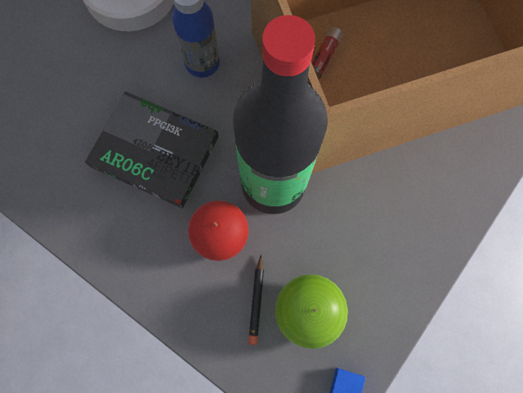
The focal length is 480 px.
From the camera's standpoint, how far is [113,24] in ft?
1.971

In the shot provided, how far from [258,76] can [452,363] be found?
0.839 metres

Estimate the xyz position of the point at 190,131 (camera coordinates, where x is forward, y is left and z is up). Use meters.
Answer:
(0.562, 0.082, 0.075)

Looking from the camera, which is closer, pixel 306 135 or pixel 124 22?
pixel 306 135

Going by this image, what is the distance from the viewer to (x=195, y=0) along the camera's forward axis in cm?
47.7

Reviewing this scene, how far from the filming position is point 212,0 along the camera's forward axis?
62.9cm

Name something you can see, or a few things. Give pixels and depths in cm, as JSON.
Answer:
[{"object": "pen", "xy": [256, 303], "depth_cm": 52.5}, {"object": "battery", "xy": [326, 51], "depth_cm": 58.8}]

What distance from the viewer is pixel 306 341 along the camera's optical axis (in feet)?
1.547

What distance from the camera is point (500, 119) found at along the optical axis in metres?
0.590

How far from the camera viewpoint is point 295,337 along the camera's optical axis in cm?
47.5

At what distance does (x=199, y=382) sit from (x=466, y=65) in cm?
90.3

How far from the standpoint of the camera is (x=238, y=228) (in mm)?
502

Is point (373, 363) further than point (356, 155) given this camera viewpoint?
No

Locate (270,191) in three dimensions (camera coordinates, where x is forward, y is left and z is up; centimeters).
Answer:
(46.1, -0.9, 0.5)

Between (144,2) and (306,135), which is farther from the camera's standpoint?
(144,2)

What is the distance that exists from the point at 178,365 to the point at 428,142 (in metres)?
0.777

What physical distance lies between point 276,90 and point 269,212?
25.7 centimetres

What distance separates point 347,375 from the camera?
50.1 centimetres
